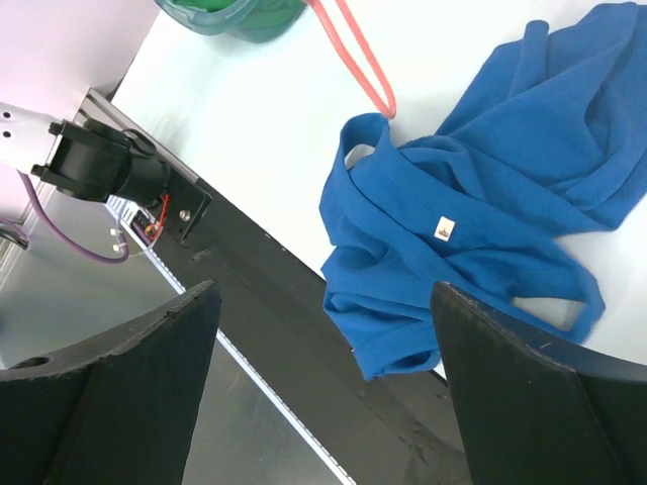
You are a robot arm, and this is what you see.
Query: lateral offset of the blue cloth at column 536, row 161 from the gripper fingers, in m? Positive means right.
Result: +0.157
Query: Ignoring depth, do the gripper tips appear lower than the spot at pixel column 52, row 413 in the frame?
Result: no
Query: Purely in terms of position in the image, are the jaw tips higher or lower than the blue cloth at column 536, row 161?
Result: lower
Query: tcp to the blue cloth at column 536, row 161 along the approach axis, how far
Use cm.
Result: 15.3
